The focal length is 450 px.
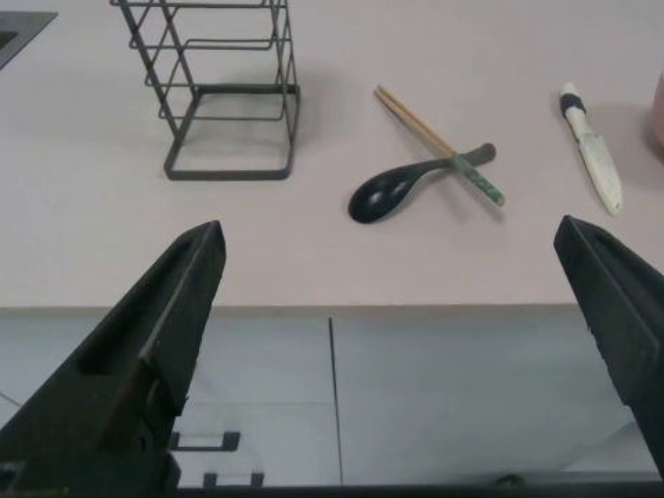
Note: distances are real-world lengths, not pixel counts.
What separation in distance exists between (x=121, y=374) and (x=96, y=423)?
0.037ft

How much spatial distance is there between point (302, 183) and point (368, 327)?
0.475 ft

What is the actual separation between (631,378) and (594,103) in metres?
0.532

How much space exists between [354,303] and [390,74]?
1.110ft

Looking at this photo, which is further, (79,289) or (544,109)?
(544,109)

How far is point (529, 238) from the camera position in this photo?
1.227 ft

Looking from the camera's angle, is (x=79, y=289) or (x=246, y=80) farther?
(x=246, y=80)

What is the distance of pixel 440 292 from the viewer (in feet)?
1.113

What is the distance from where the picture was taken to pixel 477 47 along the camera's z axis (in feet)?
1.975

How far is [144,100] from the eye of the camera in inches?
20.38

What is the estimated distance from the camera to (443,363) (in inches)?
17.52

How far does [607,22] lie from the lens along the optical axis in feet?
2.216

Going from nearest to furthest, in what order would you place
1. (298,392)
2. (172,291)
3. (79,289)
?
(172,291) → (79,289) → (298,392)

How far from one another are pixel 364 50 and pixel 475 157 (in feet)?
0.824

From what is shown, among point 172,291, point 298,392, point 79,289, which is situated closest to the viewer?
point 172,291

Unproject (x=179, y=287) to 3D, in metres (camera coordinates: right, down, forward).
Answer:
(-0.033, 0.008, 0.099)

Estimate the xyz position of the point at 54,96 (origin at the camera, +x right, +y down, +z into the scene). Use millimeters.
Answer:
(-310, -171, 527)

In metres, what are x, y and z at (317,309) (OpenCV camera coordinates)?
(-0.011, 0.045, 0.336)

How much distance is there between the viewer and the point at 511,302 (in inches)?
13.10

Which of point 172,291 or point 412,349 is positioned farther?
point 412,349

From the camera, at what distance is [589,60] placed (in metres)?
0.589

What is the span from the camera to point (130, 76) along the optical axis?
21.73 inches

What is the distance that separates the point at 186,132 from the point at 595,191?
40.5 cm
